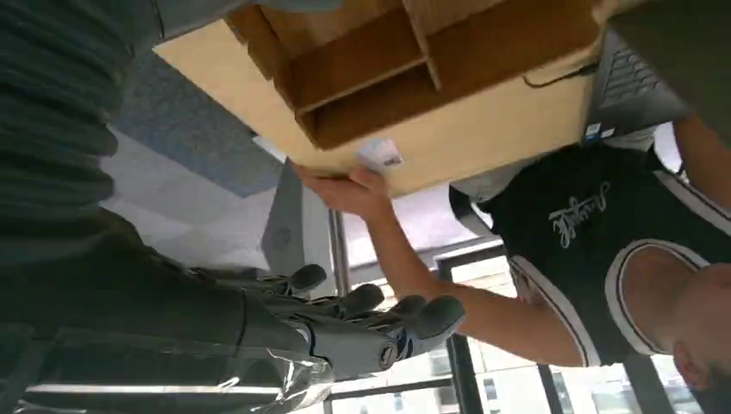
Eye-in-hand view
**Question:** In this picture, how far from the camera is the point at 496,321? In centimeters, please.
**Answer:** around 58.3 cm

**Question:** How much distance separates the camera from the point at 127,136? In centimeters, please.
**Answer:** around 160.6 cm

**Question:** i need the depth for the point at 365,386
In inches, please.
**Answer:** around 150.1 in

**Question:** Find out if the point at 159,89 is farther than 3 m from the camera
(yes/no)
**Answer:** no

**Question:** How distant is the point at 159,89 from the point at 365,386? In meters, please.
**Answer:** around 3.408 m

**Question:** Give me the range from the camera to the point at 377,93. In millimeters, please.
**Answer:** around 269 mm

